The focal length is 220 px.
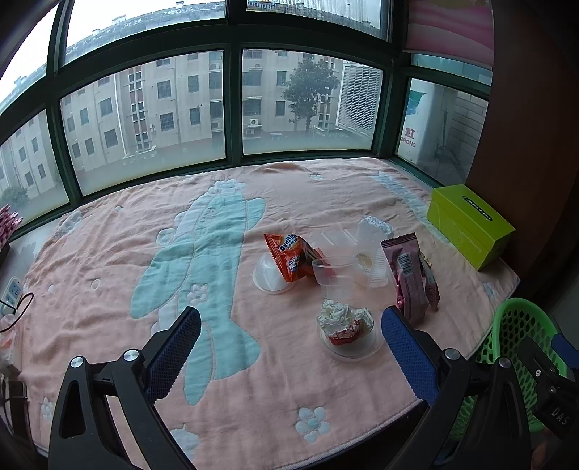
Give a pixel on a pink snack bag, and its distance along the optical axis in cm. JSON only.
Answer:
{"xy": [409, 277], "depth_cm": 26.6}

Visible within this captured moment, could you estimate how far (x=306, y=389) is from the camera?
214 mm

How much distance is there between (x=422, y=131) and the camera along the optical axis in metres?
0.857

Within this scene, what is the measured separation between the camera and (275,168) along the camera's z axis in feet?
2.181

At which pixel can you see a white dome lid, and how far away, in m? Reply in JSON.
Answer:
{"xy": [270, 275], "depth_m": 0.347}

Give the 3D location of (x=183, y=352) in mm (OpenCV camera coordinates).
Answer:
(-48, 49, 85)

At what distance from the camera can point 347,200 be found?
0.538 metres

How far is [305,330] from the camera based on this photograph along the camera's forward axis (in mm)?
275

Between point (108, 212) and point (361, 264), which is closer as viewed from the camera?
point (361, 264)

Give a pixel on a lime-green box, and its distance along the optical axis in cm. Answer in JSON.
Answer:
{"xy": [470, 224], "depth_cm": 35.6}

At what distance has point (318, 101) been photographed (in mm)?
667

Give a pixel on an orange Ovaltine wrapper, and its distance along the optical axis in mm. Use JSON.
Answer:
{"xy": [291, 256], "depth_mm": 305}

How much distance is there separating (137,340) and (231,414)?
6.49 inches

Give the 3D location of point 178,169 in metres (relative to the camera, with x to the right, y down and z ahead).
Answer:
(-0.362, -0.252, 0.640)

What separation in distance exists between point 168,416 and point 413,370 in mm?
257

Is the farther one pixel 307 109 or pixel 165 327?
pixel 307 109

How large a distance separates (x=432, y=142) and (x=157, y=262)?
49.22 inches

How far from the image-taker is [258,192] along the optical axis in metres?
0.550

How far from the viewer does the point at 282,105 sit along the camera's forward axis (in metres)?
0.640

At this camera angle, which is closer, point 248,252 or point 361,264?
point 361,264

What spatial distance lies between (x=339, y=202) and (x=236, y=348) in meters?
0.408

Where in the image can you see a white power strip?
(9, 295)

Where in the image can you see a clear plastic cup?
(335, 276)
